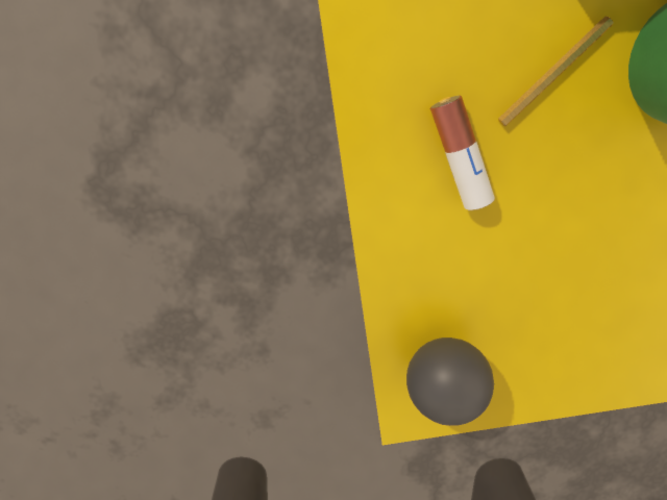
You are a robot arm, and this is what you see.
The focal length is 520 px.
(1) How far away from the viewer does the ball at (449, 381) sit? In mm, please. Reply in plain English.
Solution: The ball at (449, 381) is at a depth of 239 mm.
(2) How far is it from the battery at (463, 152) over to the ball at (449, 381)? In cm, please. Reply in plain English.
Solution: As the crow flies, the battery at (463, 152) to the ball at (449, 381) is 10.4 cm.
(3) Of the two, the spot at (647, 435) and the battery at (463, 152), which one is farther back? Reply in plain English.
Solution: Ranking the spot at (647, 435) and the battery at (463, 152) by depth, the farther comes out as the spot at (647, 435).
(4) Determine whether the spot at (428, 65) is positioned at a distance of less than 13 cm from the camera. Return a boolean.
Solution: false
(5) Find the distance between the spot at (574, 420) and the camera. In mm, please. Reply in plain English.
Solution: Looking through the camera, the spot at (574, 420) is about 299 mm away.
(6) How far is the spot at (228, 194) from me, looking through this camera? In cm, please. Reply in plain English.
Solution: From where the picture was taken, the spot at (228, 194) is about 24.4 cm away.
